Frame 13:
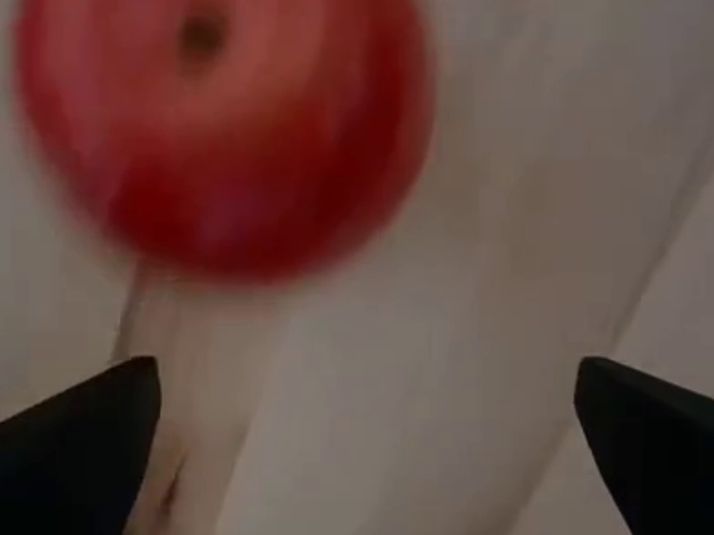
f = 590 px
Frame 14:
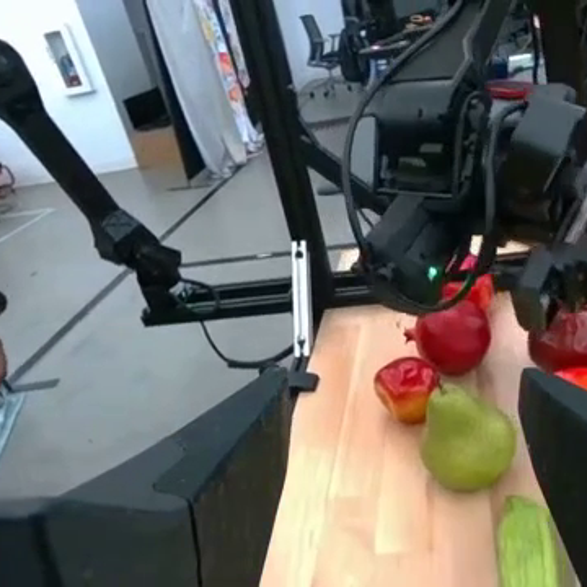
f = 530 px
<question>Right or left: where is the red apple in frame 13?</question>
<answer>left</answer>
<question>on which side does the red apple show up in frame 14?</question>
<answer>right</answer>
